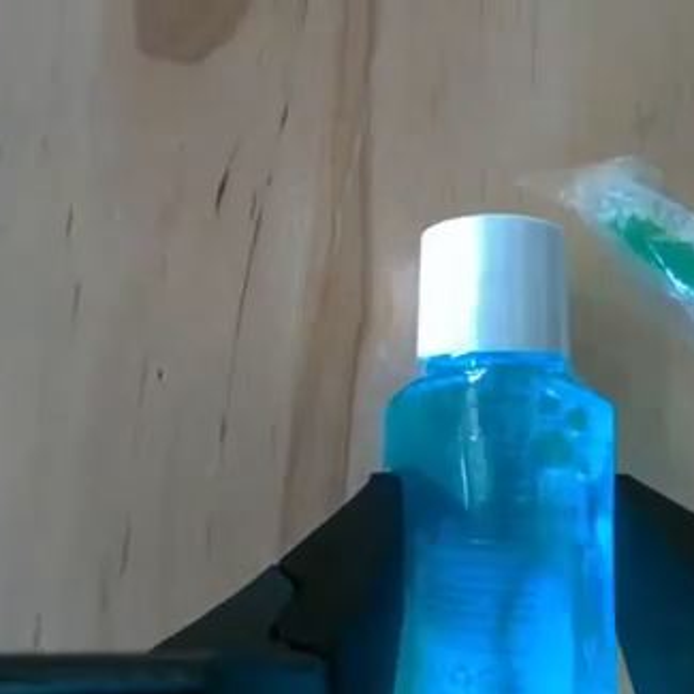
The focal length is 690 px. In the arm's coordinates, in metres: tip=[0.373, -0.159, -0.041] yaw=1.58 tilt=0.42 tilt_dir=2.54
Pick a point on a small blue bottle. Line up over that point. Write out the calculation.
Small blue bottle: at (500, 443)
Spot straight below the gripper: (495, 508)
Error right in the picture ≈ -0.004 m
Error up in the picture ≈ 0.012 m
Picture right, in the arm's axes = (cos(yaw), sin(yaw)) = (cos(1.58), sin(1.58)) = (-0.009, 1.000)
Picture up, in the arm's axes = (-sin(yaw), cos(yaw)) = (-1.000, -0.009)
Move = error right · picture right + error up · picture up = -0.004 · (-0.009, 1.000) + 0.012 · (-1.000, -0.009) = (-0.012, -0.004) m
New position = tip + move = (0.373, -0.159) + (-0.012, -0.004) = (0.361, -0.163) m
Distance to move = √((-0.012)² + (-0.004)²) = 0.013 m
Lined up already (within 0.02 m)? 0.013 < 0.02, so yes
